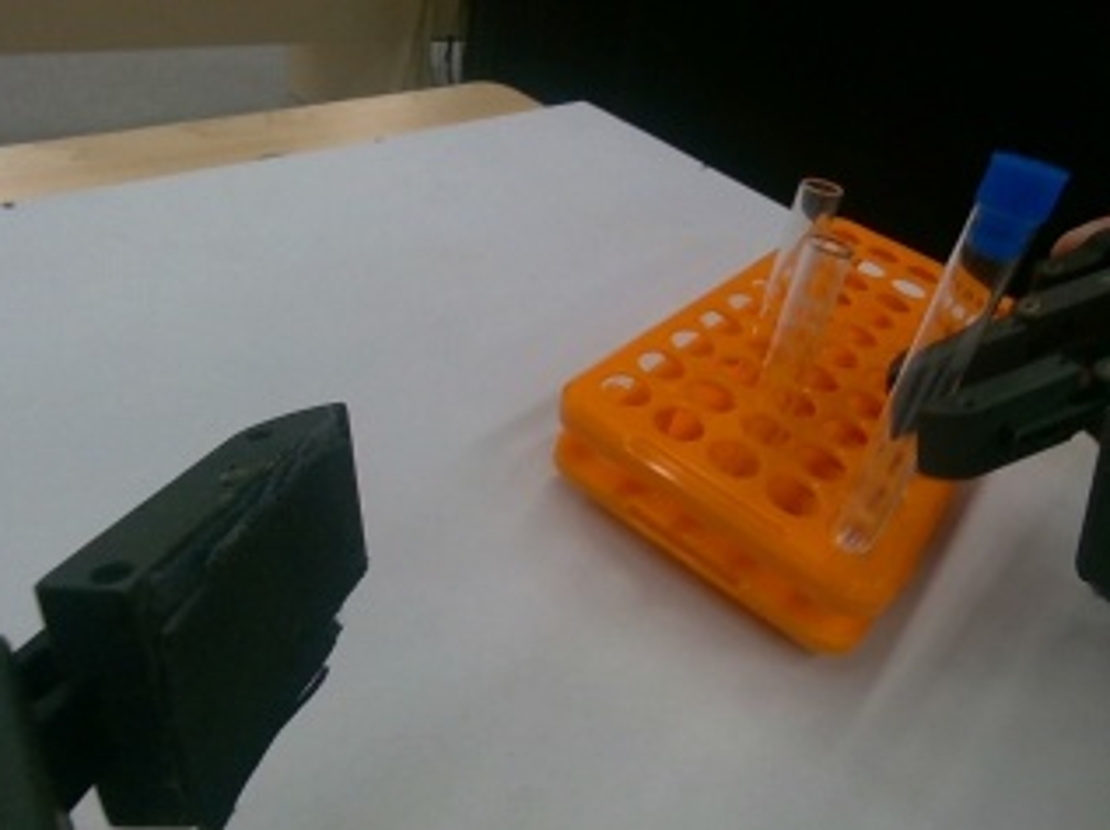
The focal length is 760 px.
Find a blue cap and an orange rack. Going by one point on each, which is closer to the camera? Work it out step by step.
Blue cap: at (1020, 187), depth ≈ 16.3 cm
Orange rack: at (716, 471), depth ≈ 24.3 cm
Compare the depths: 16.3 < 24.3
Closer: blue cap
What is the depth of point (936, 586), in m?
0.29
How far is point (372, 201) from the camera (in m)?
0.42
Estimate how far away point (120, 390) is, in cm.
27.8
